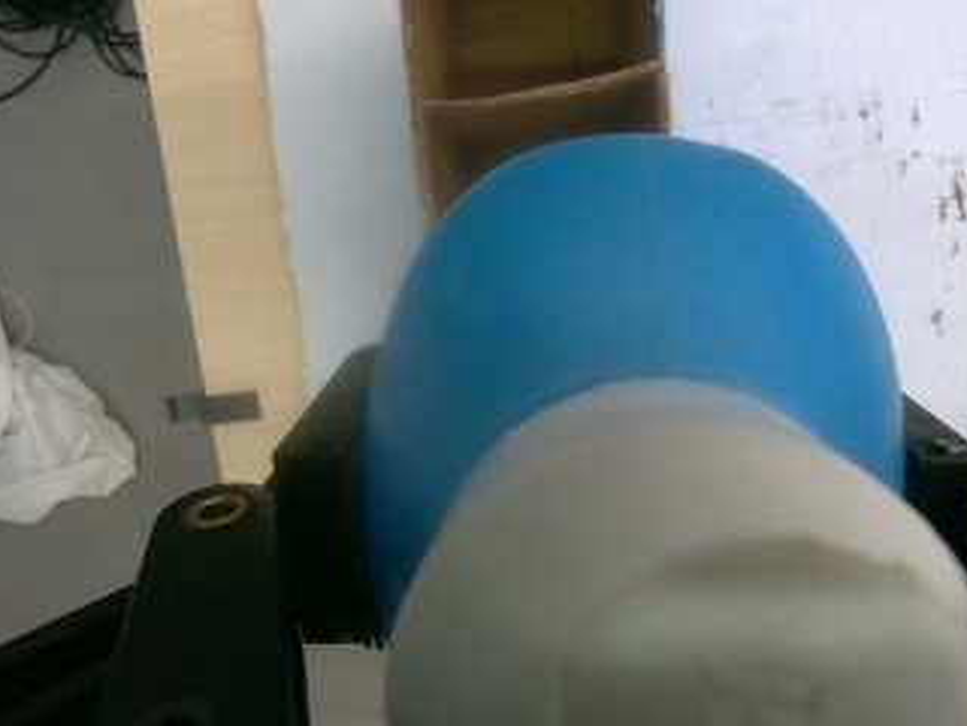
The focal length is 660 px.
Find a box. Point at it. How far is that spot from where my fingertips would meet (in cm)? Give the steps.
Where the fingertips would meet: pixel (588, 407), depth: about 11.4 cm
Box: pixel (533, 74), depth: about 40.7 cm
Forward = object depth - fingertip depth = 40.7 - 11.4 = 29.3 cm
Right of the fingertips: about -0.9 cm
Down from the fingertips: about -18.7 cm
Straight-line distance = sqrt(forward^2 + right^2 + down^2) = sqrt(29.3^2 + (-0.9)^2 + (-18.7)^2) = 34.8 cm
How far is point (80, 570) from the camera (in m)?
1.228
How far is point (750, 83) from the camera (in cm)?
40.1
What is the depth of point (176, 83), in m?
0.439
